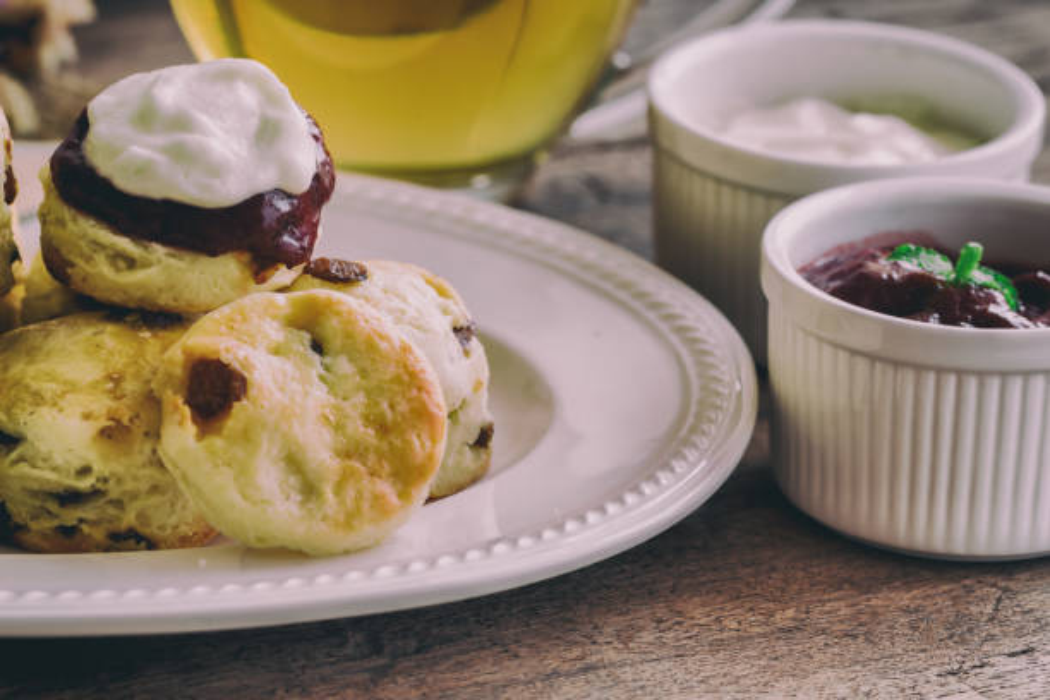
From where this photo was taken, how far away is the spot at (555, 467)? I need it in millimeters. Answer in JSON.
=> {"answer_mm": 386}
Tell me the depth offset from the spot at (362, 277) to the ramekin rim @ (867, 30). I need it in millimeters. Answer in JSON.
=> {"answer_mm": 116}
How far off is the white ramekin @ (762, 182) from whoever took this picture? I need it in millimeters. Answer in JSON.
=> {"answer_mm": 441}
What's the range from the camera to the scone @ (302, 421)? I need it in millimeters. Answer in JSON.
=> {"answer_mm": 355}
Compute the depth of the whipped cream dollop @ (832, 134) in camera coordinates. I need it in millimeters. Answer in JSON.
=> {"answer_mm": 471}
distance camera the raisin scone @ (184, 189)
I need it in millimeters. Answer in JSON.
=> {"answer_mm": 363}
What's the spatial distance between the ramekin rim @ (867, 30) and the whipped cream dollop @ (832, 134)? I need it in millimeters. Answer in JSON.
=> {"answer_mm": 45}
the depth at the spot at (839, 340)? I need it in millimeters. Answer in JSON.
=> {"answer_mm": 380}
